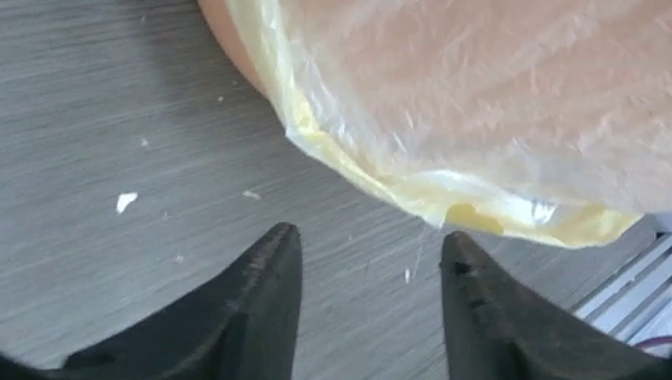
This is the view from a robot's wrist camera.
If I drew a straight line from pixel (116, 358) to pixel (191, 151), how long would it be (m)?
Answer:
0.241 m
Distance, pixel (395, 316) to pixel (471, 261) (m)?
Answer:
0.289 m
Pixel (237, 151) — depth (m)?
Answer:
0.326 m
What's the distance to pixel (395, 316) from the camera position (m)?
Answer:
0.400 m
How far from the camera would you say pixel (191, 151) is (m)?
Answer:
0.311 m
